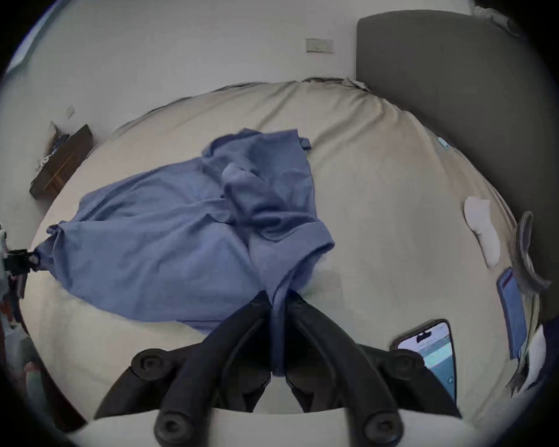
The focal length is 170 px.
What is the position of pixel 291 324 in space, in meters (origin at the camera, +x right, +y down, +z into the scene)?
(0.006, 0.049, 0.077)

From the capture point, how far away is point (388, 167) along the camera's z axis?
27.0cm

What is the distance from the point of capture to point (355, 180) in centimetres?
25.2

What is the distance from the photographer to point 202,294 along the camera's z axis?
0.15 meters

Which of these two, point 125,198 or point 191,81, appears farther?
point 191,81

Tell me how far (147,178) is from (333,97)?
2.302 ft

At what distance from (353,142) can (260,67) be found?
98.8 centimetres

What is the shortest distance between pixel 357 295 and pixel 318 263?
0.06 meters

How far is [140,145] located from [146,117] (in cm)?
65.1

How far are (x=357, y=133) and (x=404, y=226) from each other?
0.26 meters

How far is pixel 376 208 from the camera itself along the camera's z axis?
0.715ft

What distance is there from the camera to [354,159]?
0.28 m

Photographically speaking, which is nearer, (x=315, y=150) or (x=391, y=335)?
(x=391, y=335)

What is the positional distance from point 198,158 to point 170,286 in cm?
24.4

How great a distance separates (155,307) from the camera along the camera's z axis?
0.458 feet

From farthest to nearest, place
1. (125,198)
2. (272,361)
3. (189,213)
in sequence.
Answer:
(125,198), (189,213), (272,361)

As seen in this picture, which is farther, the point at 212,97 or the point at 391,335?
the point at 212,97

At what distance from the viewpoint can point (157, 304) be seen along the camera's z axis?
141 millimetres

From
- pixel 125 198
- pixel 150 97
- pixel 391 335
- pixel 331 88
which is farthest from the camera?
pixel 150 97

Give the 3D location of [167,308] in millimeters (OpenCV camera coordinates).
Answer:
(-114, 87, 141)

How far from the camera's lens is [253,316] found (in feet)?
0.26

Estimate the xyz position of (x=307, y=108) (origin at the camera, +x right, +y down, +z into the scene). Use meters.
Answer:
(0.087, -0.353, 0.461)

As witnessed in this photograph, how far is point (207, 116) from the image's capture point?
0.51 meters
